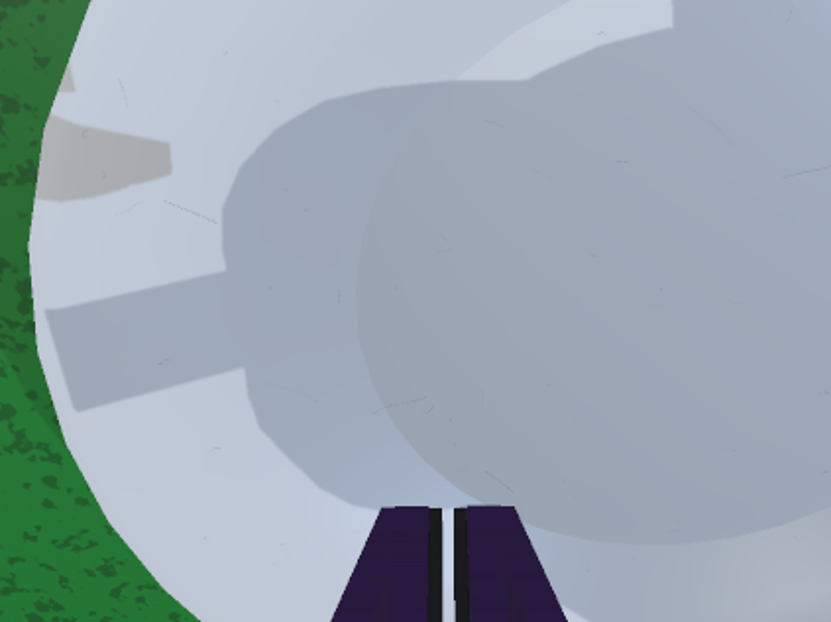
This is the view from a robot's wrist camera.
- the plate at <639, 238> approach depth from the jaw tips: 6.7 centimetres.
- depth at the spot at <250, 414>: 15.2 centimetres.
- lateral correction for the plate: Right 2.8 centimetres.
